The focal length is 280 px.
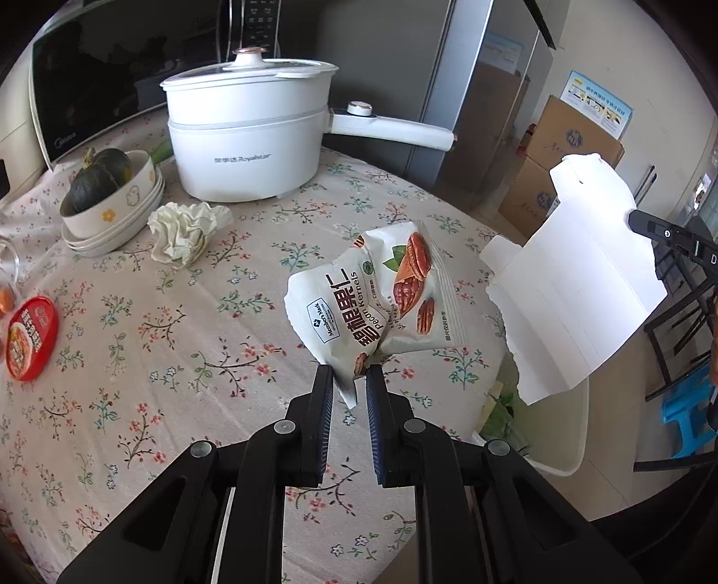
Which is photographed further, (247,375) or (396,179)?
(396,179)

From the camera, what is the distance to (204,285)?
24.8 centimetres

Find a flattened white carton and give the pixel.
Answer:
[579,288]

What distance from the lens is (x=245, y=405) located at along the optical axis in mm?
191

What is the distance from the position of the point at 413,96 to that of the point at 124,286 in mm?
571

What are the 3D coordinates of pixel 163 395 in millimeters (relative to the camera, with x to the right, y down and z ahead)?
(-155, 76, 179)

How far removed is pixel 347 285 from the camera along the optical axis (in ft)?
0.407

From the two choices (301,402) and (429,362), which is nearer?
(301,402)

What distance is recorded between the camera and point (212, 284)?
24.9cm

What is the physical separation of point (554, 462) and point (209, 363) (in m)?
0.460

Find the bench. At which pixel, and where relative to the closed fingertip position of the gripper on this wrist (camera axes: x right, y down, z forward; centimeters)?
(179, 360), offset (-14.7, 1.4, 6.9)

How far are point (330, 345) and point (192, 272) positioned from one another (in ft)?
0.703

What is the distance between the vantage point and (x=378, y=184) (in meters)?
0.404

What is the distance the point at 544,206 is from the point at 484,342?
99.0cm

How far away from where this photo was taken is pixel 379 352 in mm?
123

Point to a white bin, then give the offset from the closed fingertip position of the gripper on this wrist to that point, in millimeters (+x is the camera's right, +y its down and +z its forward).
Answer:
(557,440), offset (322, 180, 169)

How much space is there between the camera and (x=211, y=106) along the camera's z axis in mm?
205

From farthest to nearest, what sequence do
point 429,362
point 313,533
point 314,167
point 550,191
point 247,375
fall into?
1. point 550,191
2. point 314,167
3. point 429,362
4. point 247,375
5. point 313,533

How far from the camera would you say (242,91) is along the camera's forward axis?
7.84 inches

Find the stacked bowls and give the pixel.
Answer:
(116, 220)

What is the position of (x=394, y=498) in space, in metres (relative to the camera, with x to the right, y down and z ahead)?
(0.032, 0.143, 0.162)

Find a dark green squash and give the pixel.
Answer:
(98, 180)

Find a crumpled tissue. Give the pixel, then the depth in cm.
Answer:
(183, 234), 23.3 cm
